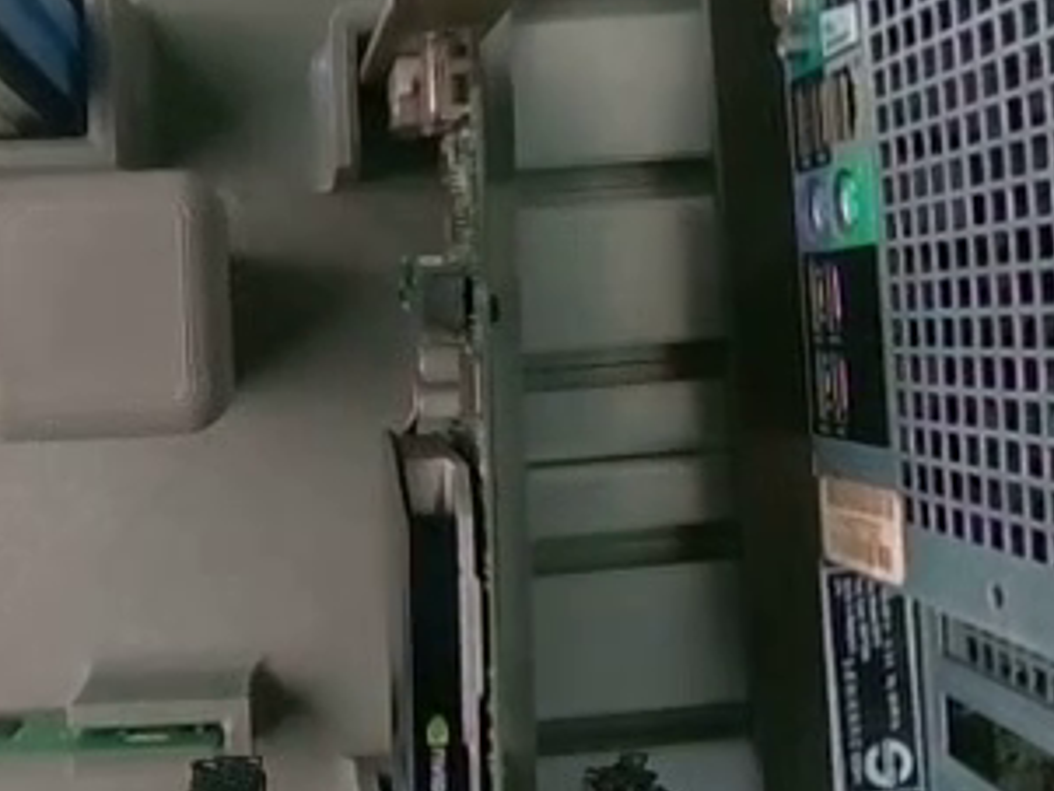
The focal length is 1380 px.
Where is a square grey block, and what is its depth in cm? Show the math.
Location: (92, 278)
Edges: (88, 175), (100, 434)
Size in the image = sqrt((100 - 88)**2 + (434 - 175)**2) = 259 px
Real size ~ 2.8 cm
Depth = focal length * real size / size in the image = 1380 * 2.8 / 259 = 14.9 cm
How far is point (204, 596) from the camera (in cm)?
29.2
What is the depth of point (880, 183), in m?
0.240
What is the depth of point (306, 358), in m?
0.291
